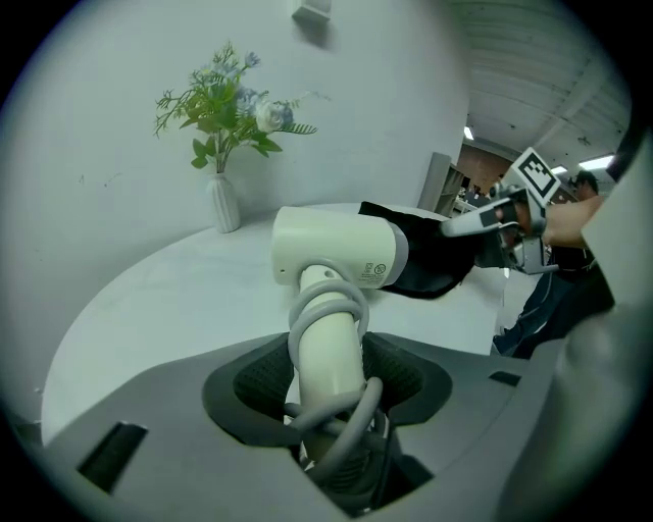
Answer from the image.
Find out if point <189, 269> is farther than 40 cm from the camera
no
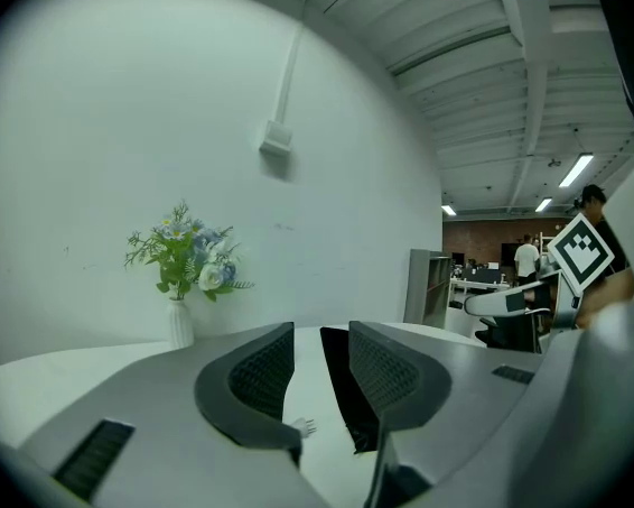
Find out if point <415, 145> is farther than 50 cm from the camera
yes
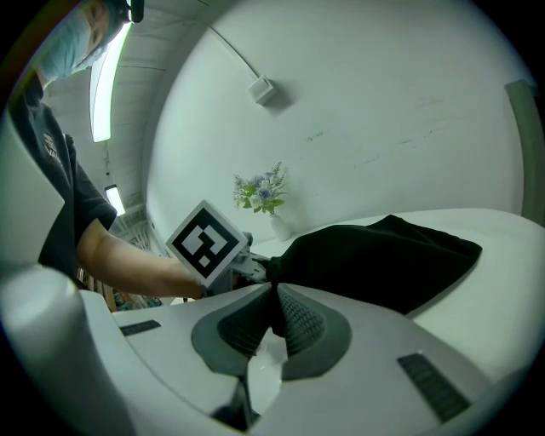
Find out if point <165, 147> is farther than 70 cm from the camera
yes
